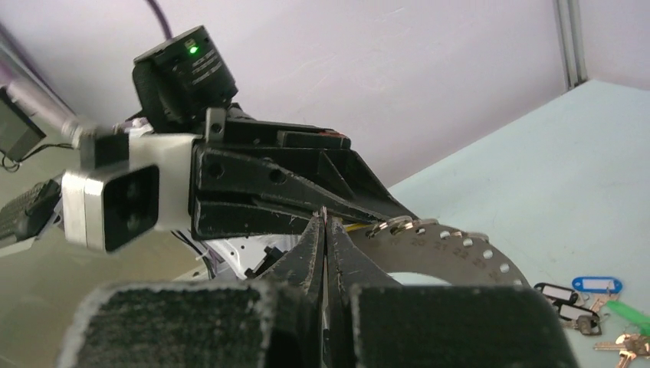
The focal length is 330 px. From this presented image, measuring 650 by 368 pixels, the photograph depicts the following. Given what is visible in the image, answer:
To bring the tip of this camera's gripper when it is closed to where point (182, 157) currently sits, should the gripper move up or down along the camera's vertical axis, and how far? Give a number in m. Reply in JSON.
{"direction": "up", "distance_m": 0.033}

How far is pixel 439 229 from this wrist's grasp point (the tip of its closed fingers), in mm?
61

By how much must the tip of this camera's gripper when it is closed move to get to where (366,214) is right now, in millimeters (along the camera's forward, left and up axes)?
(22, -21, 2)

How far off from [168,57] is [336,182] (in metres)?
0.141

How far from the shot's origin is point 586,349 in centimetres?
36.3

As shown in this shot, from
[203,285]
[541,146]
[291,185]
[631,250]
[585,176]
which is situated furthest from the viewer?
[541,146]

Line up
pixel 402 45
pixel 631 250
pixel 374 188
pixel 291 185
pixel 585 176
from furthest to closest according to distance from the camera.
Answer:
1. pixel 402 45
2. pixel 585 176
3. pixel 631 250
4. pixel 374 188
5. pixel 291 185

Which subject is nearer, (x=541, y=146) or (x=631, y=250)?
(x=631, y=250)

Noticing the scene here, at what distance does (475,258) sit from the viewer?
17.9 cm

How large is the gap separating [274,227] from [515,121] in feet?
2.432

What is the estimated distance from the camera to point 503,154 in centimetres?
67.9

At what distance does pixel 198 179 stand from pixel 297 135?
64mm

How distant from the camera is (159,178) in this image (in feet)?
0.609

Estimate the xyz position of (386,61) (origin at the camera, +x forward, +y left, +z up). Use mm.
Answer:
(724, -130, 272)

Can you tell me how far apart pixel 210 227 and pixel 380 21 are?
25.31 inches

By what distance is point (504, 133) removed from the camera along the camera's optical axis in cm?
73.1

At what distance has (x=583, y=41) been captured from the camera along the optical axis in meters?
0.713

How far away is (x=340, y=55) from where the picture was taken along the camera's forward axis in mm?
707

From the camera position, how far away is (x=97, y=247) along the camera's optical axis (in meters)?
0.159

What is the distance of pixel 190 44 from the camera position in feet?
0.730

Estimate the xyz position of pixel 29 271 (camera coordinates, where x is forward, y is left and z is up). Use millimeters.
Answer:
(901, 823, -238)

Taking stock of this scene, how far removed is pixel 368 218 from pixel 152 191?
12.0 centimetres

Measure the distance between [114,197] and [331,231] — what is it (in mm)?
112

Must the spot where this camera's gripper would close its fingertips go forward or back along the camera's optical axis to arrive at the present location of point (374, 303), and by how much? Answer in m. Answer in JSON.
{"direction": "back", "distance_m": 0.115}

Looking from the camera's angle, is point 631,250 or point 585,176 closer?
point 631,250

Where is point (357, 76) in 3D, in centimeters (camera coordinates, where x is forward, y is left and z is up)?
(73.2, -6.7, 24.2)

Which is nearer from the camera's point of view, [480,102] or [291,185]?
[291,185]
